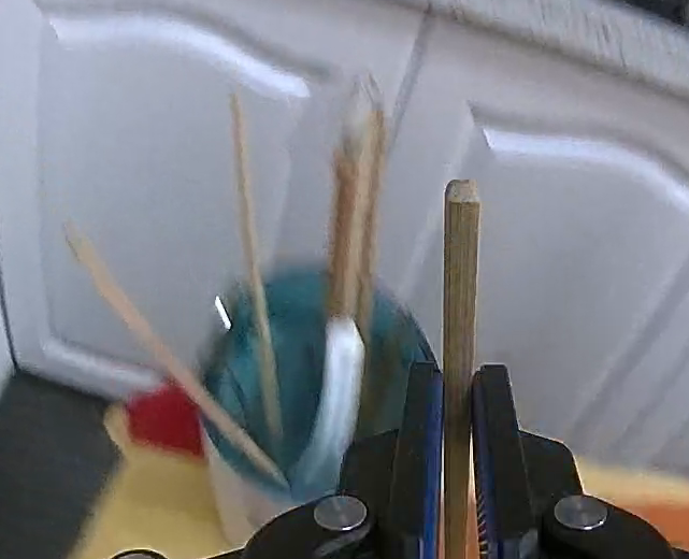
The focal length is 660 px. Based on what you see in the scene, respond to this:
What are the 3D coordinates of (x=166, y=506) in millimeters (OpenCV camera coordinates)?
(-110, 136, 373)

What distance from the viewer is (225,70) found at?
0.595 m

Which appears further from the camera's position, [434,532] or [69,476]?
[69,476]

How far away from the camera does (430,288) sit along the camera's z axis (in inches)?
28.95

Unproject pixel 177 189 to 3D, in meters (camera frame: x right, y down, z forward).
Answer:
(-0.179, -0.093, 0.688)

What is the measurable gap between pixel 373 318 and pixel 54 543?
2.194 ft

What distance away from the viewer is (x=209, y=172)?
67.0 cm

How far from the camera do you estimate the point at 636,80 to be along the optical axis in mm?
548

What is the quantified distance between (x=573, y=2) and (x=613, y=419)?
0.594 meters

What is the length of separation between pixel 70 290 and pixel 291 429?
0.571 meters

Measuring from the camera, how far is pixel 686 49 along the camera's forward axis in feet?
1.647

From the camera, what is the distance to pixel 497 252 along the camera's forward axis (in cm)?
69.3

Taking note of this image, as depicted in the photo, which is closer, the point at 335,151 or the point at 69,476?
the point at 335,151

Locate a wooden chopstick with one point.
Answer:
[461, 278]

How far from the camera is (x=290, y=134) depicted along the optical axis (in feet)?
2.068

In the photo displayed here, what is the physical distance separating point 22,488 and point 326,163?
2.022ft

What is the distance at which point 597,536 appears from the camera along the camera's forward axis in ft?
0.239

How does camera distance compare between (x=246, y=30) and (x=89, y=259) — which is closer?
(x=89, y=259)
